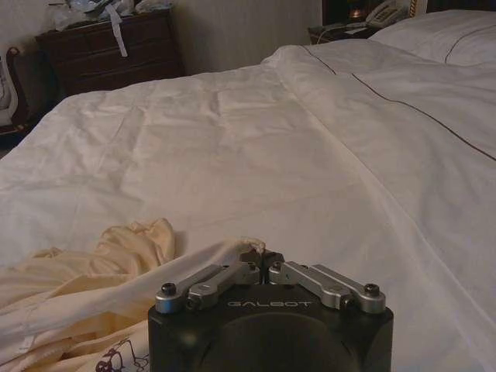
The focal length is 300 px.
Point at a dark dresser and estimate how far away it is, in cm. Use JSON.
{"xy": [88, 62], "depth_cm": 277.1}
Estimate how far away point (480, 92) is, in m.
0.673
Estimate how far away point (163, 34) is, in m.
2.741
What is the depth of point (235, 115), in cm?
101.6
